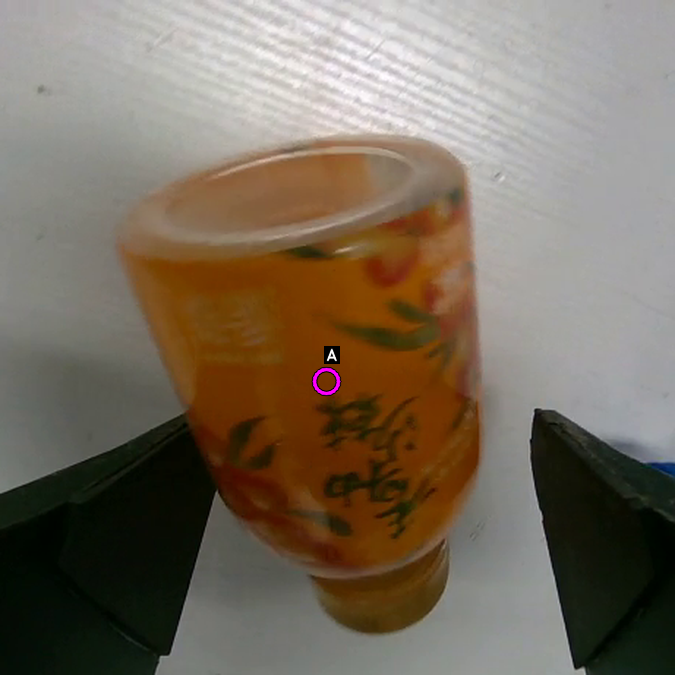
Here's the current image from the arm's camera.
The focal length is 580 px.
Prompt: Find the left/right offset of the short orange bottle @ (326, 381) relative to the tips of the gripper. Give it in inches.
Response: Left: 0.2in.

